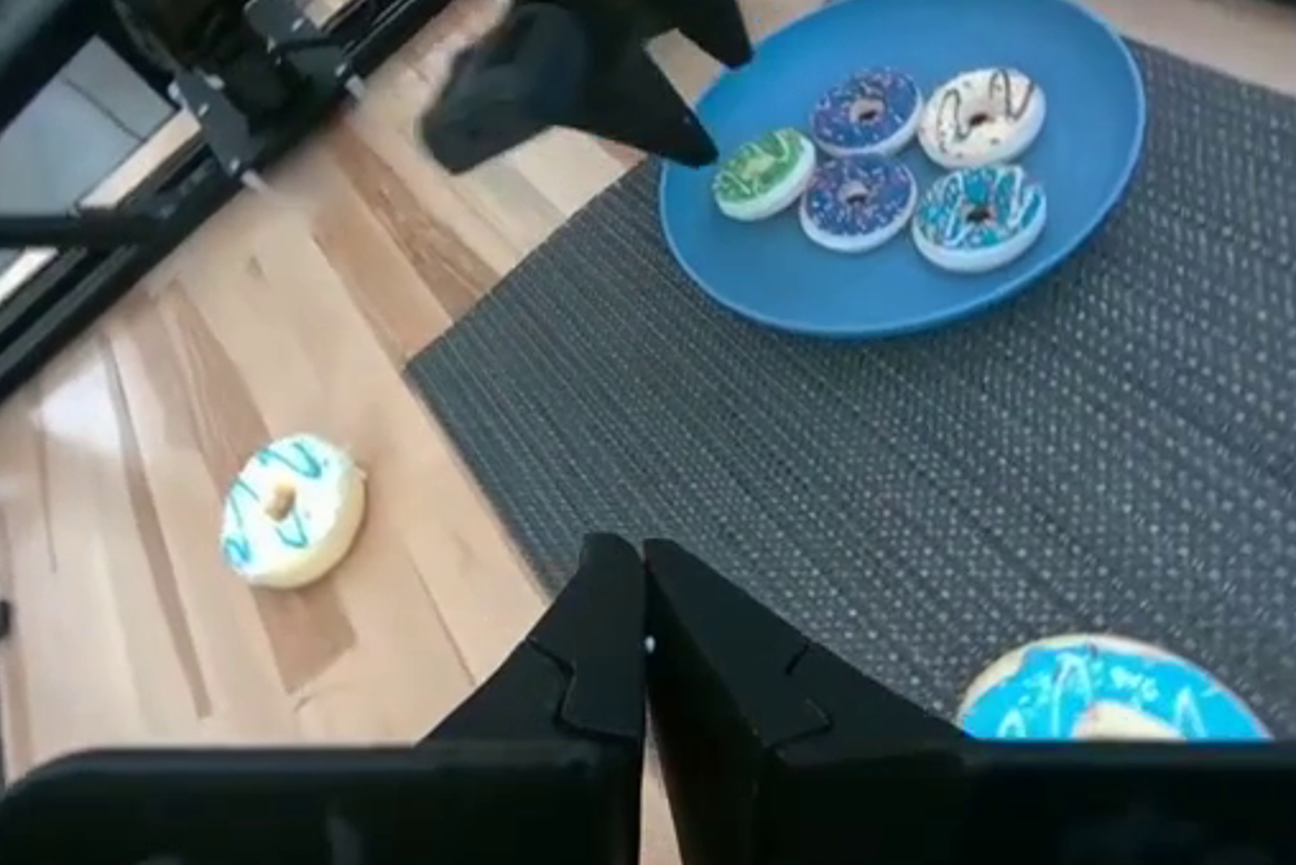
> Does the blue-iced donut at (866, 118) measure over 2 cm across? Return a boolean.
true
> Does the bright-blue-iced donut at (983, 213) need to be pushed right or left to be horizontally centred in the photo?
left
